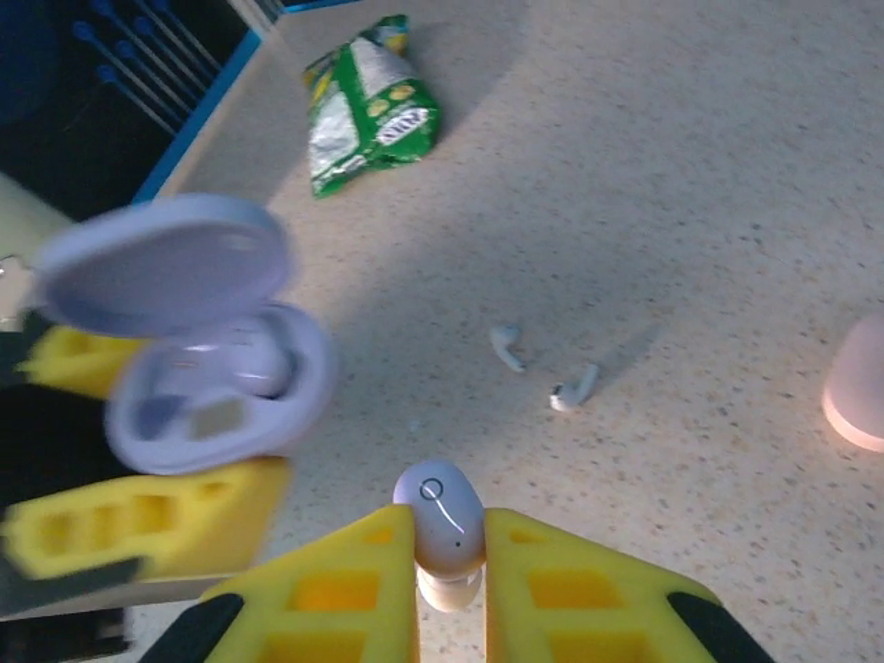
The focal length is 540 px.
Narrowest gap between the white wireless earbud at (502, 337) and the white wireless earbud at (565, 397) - 1.1 inches
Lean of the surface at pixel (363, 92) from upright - 66 deg
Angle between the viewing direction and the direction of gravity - 38 deg
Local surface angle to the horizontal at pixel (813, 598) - 0 deg
